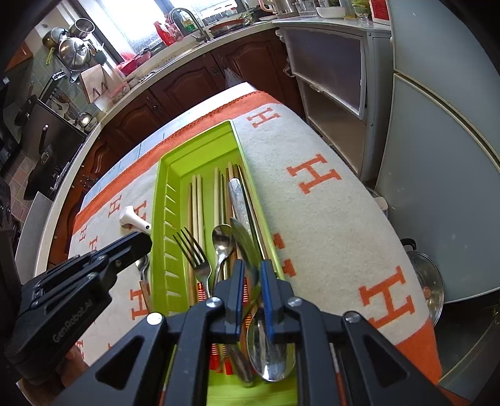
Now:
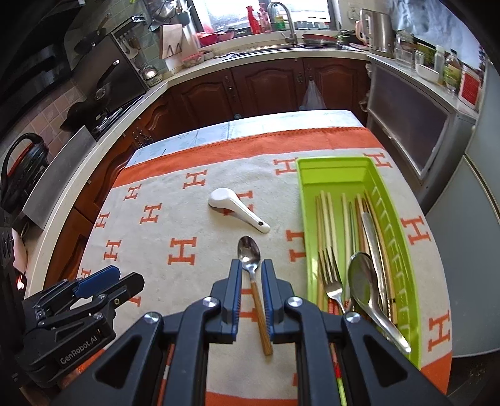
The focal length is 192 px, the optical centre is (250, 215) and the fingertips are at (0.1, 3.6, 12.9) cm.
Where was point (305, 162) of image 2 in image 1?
[170, 156]
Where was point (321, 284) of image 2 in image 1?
[190, 269]
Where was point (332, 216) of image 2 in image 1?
[200, 197]
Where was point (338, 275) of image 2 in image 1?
[203, 255]
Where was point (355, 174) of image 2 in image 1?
[228, 142]
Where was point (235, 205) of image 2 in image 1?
[130, 219]
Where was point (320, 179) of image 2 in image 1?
[193, 165]
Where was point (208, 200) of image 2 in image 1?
[119, 221]
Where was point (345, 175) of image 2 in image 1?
[219, 148]
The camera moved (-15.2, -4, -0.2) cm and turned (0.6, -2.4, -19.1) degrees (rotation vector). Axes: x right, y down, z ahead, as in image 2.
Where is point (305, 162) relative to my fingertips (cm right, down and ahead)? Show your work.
In image 1: (170, 156)
Lens distortion: too large to triangulate
Estimated depth ~ 25.9 cm
Right of the camera ~ 7.8 cm
Down from the camera ~ -7.5 cm
Offset = (right, down, depth) - fingertips = (7.8, -7.5, 25.9) - (0.1, 3.6, 12.9) = (7.7, -11.1, 13.0) cm
Is that point where the fingertips would close? no
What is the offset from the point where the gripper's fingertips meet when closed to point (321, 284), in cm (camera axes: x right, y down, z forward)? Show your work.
In image 1: (190, 269)
Lens distortion: too large to triangulate
Estimated depth ~ 19.5 cm
Right of the camera ~ 7.9 cm
Down from the camera ~ 7.9 cm
Offset = (right, down, depth) - fingertips = (7.9, 7.9, 19.5) - (0.1, 3.6, 12.9) = (7.8, 4.3, 6.6) cm
Is that point where the fingertips would close? no
